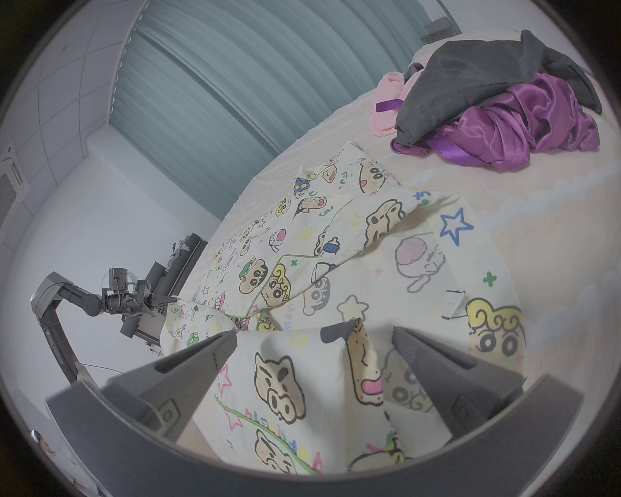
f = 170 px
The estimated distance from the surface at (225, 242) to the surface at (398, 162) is 53.8 centimetres.
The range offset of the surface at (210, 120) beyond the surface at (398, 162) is 104.4 centimetres.
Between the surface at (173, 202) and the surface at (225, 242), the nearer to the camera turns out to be the surface at (225, 242).
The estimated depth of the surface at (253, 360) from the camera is 10.1 centimetres.
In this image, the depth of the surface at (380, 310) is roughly 10.2 centimetres.
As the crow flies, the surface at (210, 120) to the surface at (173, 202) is 132.7 centimetres.
